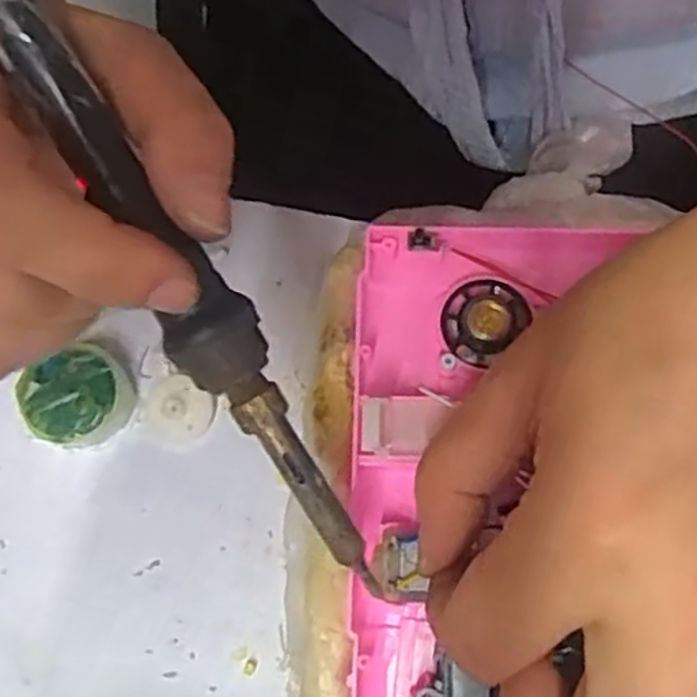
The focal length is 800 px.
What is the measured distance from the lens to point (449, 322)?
251 mm

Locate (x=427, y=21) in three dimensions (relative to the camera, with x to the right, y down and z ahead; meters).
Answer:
(0.028, -0.114, 0.271)

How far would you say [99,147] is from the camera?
18.6 cm

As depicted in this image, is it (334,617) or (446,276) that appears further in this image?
(446,276)

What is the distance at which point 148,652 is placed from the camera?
0.868 feet

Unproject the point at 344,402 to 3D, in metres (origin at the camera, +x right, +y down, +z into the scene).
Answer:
(0.000, 0.015, 0.243)

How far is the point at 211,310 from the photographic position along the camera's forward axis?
0.19 m

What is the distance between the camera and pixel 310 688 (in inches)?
8.89

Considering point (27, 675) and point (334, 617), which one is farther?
point (27, 675)

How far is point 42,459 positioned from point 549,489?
19.0 centimetres

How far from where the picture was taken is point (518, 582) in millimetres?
158

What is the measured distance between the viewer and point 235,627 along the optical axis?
26.5 cm

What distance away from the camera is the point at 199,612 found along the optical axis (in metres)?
0.27

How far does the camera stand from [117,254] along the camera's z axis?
0.17m

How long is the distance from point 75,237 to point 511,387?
100 millimetres

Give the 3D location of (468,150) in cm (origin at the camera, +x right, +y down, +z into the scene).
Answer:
(5.2, -8.5, 33.5)

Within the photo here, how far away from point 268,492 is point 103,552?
5.5 cm

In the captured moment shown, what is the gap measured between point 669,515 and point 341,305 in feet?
0.42

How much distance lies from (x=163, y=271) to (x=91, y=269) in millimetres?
15

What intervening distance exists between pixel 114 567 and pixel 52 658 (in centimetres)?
3.1
